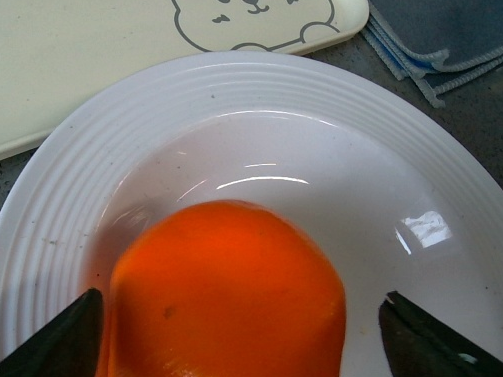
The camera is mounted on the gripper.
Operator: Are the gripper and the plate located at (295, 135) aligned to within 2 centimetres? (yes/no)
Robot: No
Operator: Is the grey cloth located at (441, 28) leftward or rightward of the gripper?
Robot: Right!
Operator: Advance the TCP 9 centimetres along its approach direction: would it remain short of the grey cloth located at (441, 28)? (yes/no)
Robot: Yes
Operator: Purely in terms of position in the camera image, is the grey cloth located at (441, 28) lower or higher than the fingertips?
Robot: Higher.
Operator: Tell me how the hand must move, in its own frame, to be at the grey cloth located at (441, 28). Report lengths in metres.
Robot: 0.149 metres to the right, 0.048 metres up, 0.209 metres forward.
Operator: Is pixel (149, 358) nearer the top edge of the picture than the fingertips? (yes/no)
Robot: No.
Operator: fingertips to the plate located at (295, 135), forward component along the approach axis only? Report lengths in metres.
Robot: Roughly 0.090 metres.
